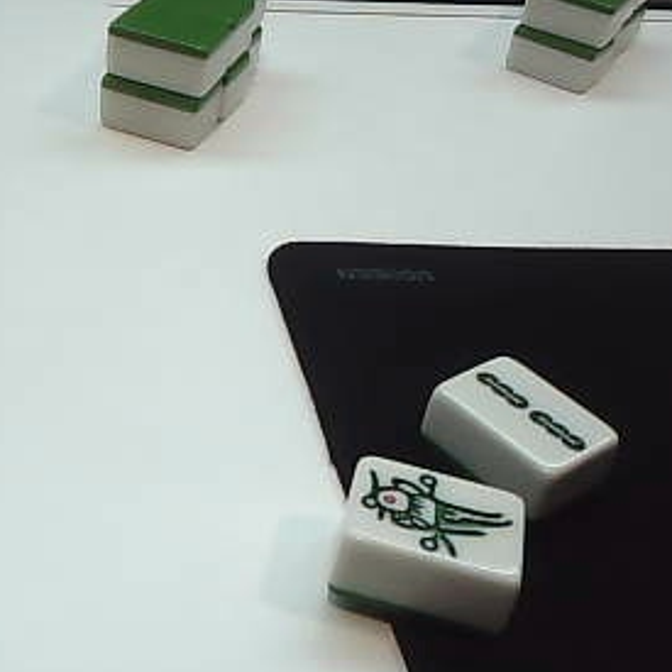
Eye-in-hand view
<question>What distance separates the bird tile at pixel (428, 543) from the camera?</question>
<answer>26.3 cm</answer>
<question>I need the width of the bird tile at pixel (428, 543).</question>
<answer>4.3 cm</answer>
